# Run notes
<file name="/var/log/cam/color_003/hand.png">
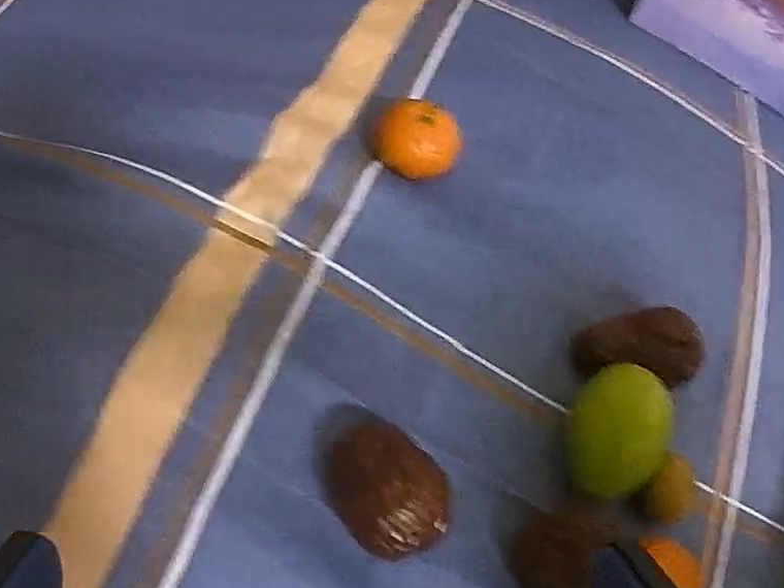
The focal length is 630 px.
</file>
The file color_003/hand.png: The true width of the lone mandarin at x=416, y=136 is 4 centimeters.
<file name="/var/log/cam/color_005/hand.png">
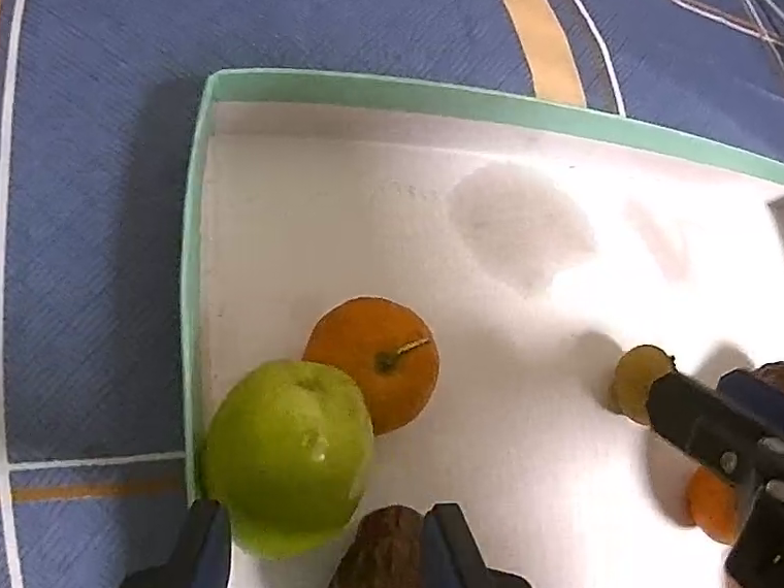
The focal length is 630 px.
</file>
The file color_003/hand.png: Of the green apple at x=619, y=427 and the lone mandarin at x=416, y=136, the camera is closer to the green apple.
